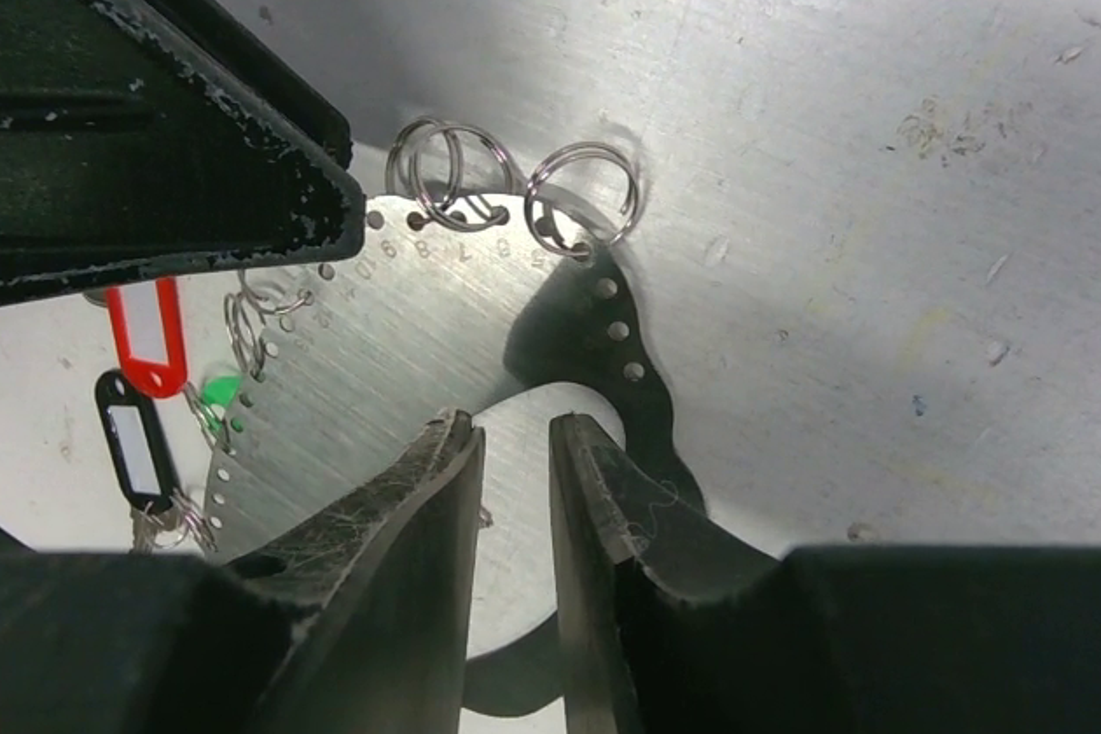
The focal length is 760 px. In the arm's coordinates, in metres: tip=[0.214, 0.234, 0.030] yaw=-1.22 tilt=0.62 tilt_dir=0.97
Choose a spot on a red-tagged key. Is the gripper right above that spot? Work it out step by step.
Red-tagged key: pixel (144, 311)
Where the gripper would land: (558, 370)
Gap right in the picture ≈ -0.126 m
Gap up in the picture ≈ -0.003 m
Picture right, in the arm's axes = (cos(yaw), sin(yaw)) = (cos(-1.22), sin(-1.22)) = (0.344, -0.939)
Picture up, in the arm's axes = (-sin(yaw), cos(yaw)) = (0.939, 0.344)
Move = gap right × picture right + gap up × picture up = -0.126 × (0.344, -0.939) + (-0.003) × (0.939, 0.344) = (-0.046, 0.117) m
New position = tip + move = (0.214, 0.234) + (-0.046, 0.117) = (0.168, 0.351) m
Length of the move = √((-0.046)² + 0.117²) = 0.126 m
Lined up (within 0.02 m)? 0.126 ≥ 0.02, so no
